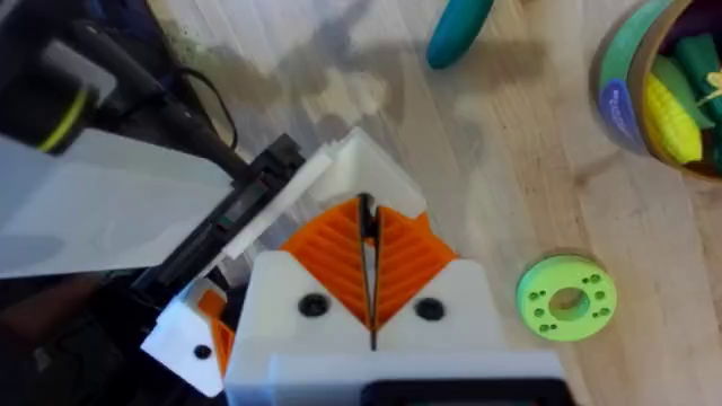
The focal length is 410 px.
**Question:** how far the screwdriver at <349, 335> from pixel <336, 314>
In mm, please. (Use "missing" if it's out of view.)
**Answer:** missing

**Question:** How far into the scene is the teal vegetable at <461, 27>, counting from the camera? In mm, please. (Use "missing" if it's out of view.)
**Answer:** 312 millimetres

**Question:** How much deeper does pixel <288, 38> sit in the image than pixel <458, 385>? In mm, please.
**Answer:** 253 millimetres

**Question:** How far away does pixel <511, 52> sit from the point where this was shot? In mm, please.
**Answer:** 344 millimetres

